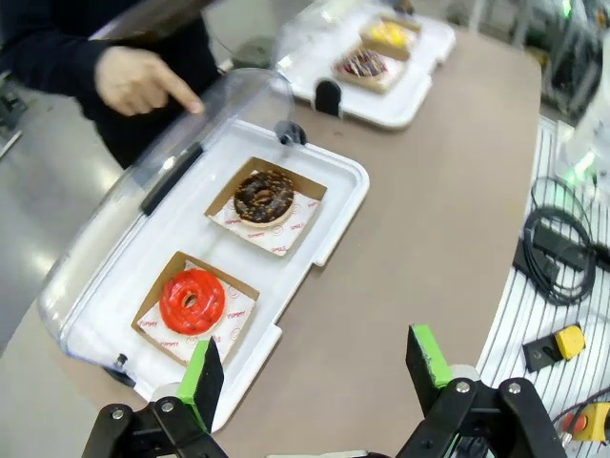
In this image, point [522, 30] is behind point [221, 186] by roughly 40.1 inches.
Measured in 3D, the distance from point [358, 183] to point [273, 424] is 14.2 inches.
Point [358, 183] sits 20.4 inches from the camera.
Point [463, 134] has a depth from the camera of 23.2 inches.
